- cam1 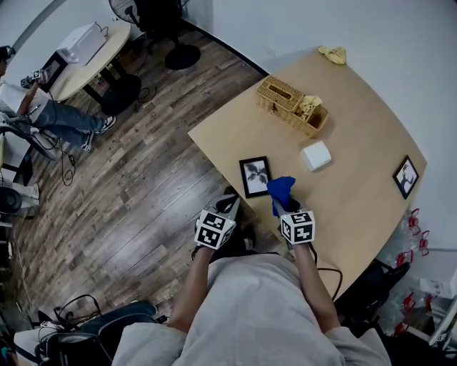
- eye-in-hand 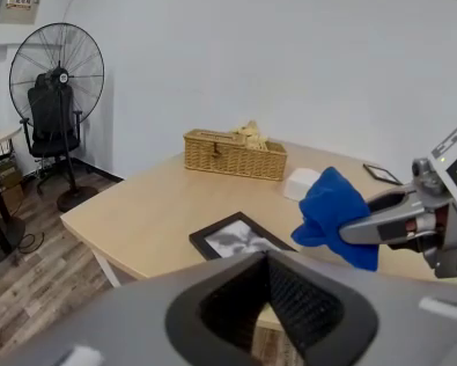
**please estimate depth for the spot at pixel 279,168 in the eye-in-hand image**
about 49.3 cm

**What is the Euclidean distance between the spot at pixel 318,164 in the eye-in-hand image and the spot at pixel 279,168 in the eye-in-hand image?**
about 31.5 cm

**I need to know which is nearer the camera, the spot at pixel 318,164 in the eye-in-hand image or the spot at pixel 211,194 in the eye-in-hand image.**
the spot at pixel 211,194 in the eye-in-hand image

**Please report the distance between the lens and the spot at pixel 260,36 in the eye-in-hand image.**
about 82.4 cm

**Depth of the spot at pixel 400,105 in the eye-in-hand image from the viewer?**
about 65.0 cm

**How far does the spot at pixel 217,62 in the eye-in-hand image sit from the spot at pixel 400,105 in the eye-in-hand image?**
about 117.4 cm

